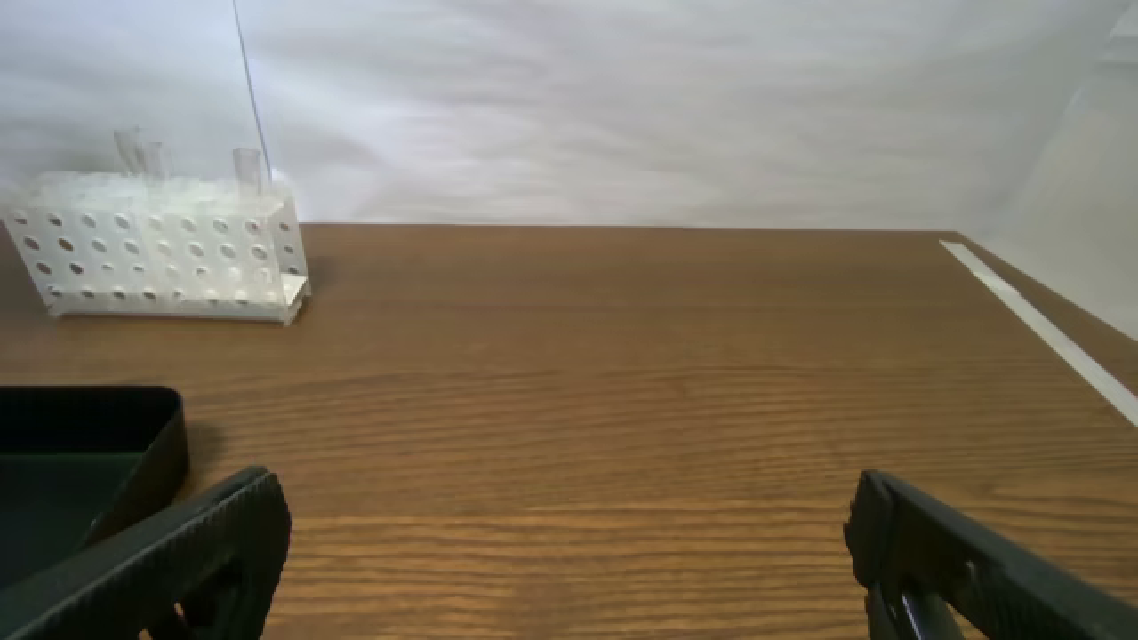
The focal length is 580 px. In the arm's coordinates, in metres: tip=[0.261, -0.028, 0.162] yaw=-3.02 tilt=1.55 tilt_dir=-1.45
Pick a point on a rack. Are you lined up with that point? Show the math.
Rack: pixel (160, 249)
Spot straight below the gripper: below the image
Error right in the image: about -0.289 m
Error up in the image: about 0.308 m
Image right, in the arm's axes = (cos(yaw), sin(yaw)) = (cos(-3.02), sin(-3.02)) = (-0.993, -0.121)
Image up, in the arm's axes = (-sin(yaw), cos(yaw)) = (0.121, -0.993)
Move = error right * image right + error up * image up = -0.289 * (-0.993, -0.121) + 0.308 * (0.121, -0.993) = (0.324, -0.271) m
Goal = tip + move = (0.261, -0.028) + (0.324, -0.271) = (0.585, -0.299) m
Length of the move = sqrt(0.324^2 + (-0.271)^2) = 0.422 m
Lined up (within 0.02 m)? 0.422 >= 0.02, so no
